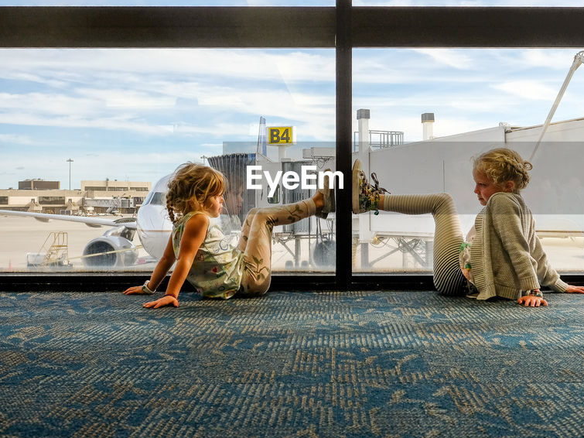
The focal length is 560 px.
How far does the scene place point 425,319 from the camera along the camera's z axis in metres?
2.33

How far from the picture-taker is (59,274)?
3.46 m

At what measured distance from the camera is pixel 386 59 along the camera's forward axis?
3.19 metres

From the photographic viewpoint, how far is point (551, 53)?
3.13 m

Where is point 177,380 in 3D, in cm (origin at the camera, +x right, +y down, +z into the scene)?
(-30, 43, 161)

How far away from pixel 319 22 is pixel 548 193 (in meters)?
1.75

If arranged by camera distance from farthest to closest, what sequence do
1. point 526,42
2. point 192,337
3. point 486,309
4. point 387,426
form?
point 526,42 > point 486,309 > point 192,337 > point 387,426

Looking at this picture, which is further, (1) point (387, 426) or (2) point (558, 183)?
(2) point (558, 183)

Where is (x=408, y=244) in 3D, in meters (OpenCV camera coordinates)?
(0.71, 0.15, 3.37)

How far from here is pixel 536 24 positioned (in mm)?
2907

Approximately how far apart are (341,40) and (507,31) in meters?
0.93

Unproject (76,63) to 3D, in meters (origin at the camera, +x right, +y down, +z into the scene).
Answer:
(-1.24, -0.91, 3.42)

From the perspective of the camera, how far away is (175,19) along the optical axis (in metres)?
3.17

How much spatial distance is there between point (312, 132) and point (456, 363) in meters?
1.88

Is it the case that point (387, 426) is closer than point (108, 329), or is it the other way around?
point (387, 426)

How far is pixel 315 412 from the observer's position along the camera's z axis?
132cm

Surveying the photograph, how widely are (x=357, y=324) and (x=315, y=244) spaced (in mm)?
1114

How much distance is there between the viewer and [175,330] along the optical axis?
7.36 ft

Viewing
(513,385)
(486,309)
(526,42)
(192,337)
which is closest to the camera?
(513,385)

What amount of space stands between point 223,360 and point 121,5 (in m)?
2.30

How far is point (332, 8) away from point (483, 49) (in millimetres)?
921

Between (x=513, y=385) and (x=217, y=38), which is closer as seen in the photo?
(x=513, y=385)

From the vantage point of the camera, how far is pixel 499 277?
276 centimetres
